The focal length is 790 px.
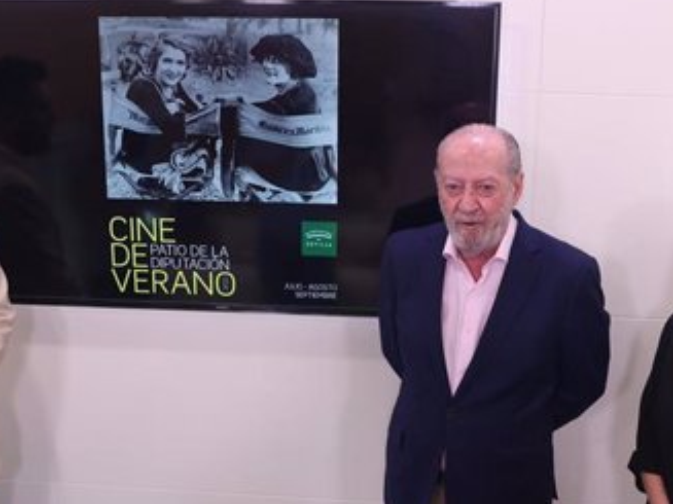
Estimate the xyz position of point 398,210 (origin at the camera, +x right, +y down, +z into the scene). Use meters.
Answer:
(0.18, -0.12, 2.30)

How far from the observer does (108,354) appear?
258 cm

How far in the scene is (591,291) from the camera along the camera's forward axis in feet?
6.29

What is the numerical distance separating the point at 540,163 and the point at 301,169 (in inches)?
27.3

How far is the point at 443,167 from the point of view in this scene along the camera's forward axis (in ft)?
6.27

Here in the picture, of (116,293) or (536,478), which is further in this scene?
(116,293)

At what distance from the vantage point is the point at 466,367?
77.3 inches

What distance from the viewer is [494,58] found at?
7.07 feet

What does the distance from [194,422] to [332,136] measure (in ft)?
3.40

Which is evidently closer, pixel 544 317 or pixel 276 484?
pixel 544 317

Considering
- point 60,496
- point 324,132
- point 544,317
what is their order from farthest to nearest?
1. point 60,496
2. point 324,132
3. point 544,317

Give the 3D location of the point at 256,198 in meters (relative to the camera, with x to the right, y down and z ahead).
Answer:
(-0.23, -0.16, 2.34)

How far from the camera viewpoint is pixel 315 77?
2.25 meters

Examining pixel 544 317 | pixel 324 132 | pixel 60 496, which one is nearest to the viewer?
pixel 544 317

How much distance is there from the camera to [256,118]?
7.50 feet

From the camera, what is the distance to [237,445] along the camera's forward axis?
101 inches

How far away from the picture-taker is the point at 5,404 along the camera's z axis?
2.64 metres

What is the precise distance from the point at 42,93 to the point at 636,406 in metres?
2.02

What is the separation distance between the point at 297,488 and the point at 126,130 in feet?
4.08

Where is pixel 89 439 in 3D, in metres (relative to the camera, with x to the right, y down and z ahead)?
(-0.81, 0.62, 2.63)

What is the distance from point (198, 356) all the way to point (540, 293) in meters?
1.15

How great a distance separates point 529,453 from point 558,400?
0.52 feet

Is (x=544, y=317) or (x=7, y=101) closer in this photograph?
(x=544, y=317)
